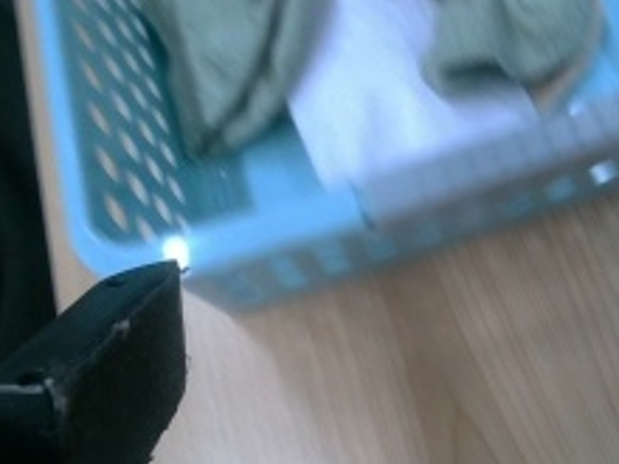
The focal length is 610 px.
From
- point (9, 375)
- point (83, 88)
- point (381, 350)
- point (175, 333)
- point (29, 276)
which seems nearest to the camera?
point (9, 375)

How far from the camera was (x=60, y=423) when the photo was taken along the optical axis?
0.06 m

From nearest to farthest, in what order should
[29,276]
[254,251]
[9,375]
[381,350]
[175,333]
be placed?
[9,375] → [175,333] → [254,251] → [381,350] → [29,276]

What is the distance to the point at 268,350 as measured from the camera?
210 mm

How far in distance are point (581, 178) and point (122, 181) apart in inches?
5.34

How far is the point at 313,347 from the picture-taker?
0.21 m

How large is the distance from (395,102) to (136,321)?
0.482 feet

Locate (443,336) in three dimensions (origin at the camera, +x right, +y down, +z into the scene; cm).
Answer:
(4.5, 3.5, 20.0)

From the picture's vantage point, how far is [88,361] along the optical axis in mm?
70

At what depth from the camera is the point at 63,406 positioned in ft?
0.21

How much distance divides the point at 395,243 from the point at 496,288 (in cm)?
4.2

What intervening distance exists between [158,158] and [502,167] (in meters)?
0.12

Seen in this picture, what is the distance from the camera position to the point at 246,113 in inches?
8.74

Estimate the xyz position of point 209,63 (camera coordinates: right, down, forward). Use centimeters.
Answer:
(-3.6, -6.1, 23.0)

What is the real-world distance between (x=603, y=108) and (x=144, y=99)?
0.15m

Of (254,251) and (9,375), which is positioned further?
(254,251)

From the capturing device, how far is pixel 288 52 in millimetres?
210

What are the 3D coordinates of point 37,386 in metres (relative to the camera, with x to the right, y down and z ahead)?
(-0.028, 0.016, 0.064)

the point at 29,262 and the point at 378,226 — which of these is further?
the point at 29,262

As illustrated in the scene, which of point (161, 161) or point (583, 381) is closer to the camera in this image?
point (583, 381)

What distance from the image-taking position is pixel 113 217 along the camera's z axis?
16.0 cm

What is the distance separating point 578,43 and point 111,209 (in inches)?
6.28

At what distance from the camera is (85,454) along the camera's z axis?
68 millimetres
